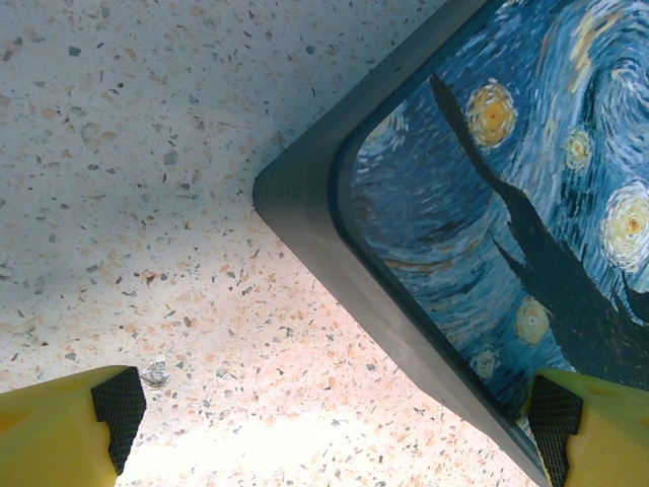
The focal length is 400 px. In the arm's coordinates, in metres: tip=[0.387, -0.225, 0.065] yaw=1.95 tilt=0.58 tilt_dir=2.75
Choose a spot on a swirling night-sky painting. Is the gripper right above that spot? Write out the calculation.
Swirling night-sky painting: at (501, 185)
Spot straight below the gripper: (267, 327)
Error right in the image ≈ 0.032 m
Error up in the image ≈ 0.048 m
Image right, in the arm's axes = (cos(yaw), sin(yaw)) = (cos(1.95), sin(1.95)) = (-0.370, 0.929)
Image up, in the arm's axes = (-sin(yaw), cos(yaw)) = (-0.929, -0.370)
Move = error right × image right + error up × image up = 0.032 × (-0.370, 0.929) + 0.048 × (-0.929, -0.370) = (-0.056, 0.012) m
Target = tip + move = (0.387, -0.225) + (-0.056, 0.012) = (0.331, -0.213) m
Distance to move = √((-0.056)² + 0.012²) = 0.057 m
Lined up (within 0.02 m)? 0.057 ≥ 0.02, so no
